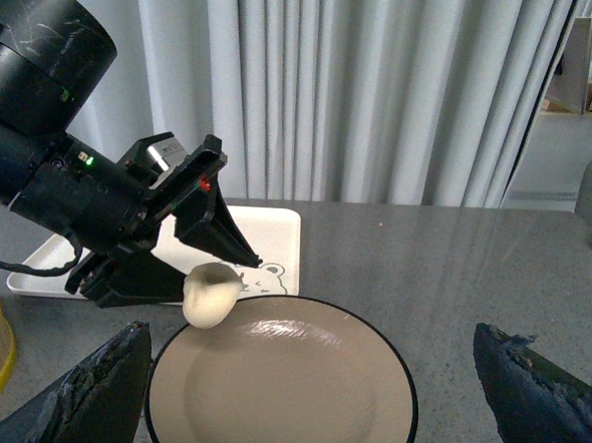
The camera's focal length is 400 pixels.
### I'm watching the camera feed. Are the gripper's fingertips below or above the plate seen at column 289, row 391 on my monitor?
above

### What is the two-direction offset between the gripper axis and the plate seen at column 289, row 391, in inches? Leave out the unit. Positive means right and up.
(0.3, -9.0)

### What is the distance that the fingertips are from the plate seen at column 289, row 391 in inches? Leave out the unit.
11.2

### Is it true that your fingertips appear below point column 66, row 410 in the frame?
no

